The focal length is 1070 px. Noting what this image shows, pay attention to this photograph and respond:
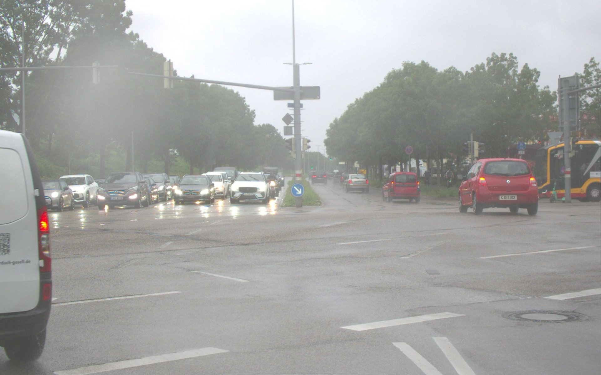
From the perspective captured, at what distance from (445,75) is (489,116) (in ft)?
12.9

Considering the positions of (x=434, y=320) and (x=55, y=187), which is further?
(x=434, y=320)

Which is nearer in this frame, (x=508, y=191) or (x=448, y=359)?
(x=448, y=359)

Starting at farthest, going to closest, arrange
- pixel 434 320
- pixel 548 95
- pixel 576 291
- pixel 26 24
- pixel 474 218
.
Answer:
pixel 548 95 → pixel 26 24 → pixel 474 218 → pixel 576 291 → pixel 434 320

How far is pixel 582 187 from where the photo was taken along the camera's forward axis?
55.4 meters

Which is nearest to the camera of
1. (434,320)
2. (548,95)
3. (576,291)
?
(434,320)

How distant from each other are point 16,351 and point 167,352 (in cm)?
171

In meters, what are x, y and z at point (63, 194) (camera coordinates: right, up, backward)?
(-1.61, -0.08, -7.34)

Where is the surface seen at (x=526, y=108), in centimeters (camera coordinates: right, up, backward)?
(1553, 506, -7292)

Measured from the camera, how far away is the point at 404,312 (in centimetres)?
1089

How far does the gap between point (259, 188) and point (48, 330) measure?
48.0 m

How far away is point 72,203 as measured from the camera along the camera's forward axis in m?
7.47

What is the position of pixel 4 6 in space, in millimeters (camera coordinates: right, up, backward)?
(-14877, 8946, -54308)

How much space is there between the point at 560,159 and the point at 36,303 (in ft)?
166

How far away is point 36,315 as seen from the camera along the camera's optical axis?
7356 mm

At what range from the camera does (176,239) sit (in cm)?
1974

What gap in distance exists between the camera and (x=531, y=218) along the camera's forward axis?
80.4 ft

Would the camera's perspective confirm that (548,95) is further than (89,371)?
Yes

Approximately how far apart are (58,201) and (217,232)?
45.7ft

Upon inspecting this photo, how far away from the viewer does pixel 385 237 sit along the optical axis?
64.8ft

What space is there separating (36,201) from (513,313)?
5468mm

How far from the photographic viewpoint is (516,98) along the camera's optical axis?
73664 mm

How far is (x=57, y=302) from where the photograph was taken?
24.0 ft
